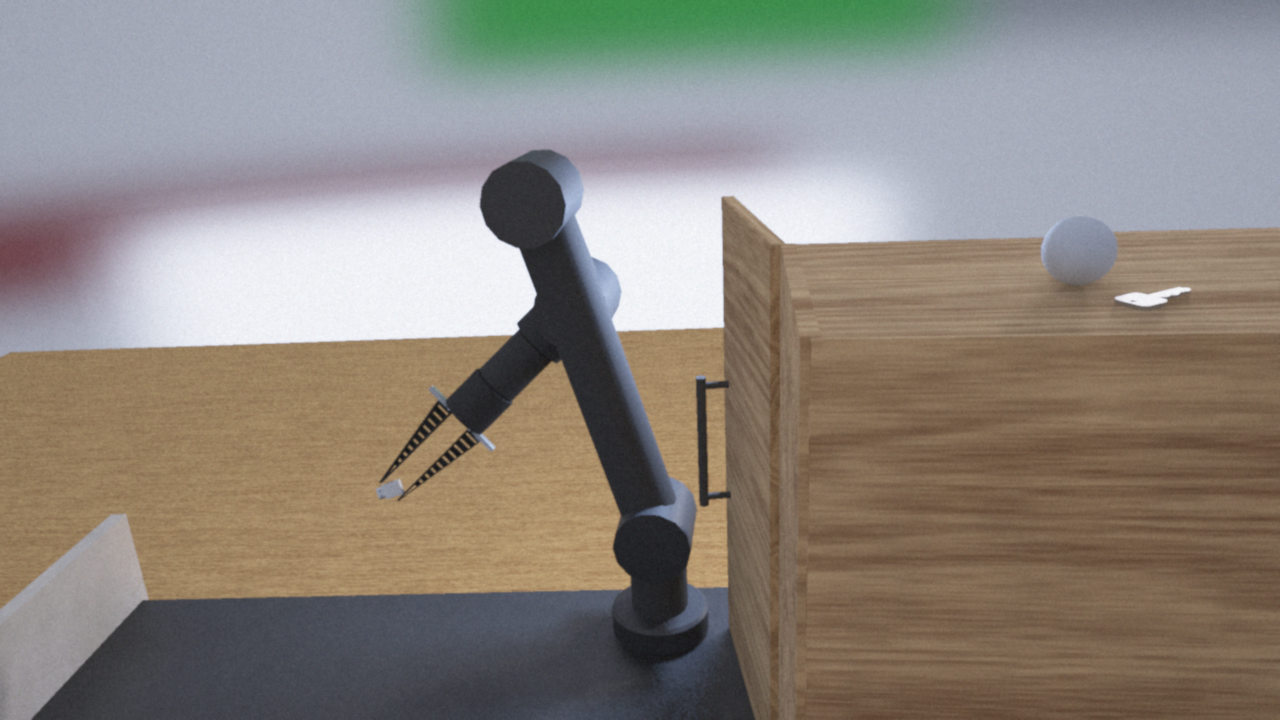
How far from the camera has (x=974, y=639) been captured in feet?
1.80

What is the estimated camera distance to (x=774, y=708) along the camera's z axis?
2.859ft

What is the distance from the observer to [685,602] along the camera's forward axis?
1.10 m

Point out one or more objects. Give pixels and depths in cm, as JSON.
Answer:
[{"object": "plug", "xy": [390, 489], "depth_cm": 110.7}]

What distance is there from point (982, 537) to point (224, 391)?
4.76 m

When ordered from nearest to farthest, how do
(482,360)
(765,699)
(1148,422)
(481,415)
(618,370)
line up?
(1148,422) < (765,699) < (618,370) < (481,415) < (482,360)

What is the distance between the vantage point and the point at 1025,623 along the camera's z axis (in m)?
0.54

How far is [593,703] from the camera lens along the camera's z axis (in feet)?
3.29

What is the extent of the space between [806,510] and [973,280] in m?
0.19

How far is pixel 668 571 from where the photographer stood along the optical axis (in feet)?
3.42

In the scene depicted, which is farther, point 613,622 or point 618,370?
point 613,622

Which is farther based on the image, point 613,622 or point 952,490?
point 613,622

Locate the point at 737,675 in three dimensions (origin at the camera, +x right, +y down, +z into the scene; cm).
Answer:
(11.1, 35.8, 103.7)

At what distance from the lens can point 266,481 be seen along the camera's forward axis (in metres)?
3.67

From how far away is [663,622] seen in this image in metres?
1.08

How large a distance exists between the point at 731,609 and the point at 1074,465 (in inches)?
25.23

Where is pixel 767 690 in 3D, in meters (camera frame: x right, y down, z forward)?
(0.122, 0.317, 0.878)

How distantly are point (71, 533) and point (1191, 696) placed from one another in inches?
145.95
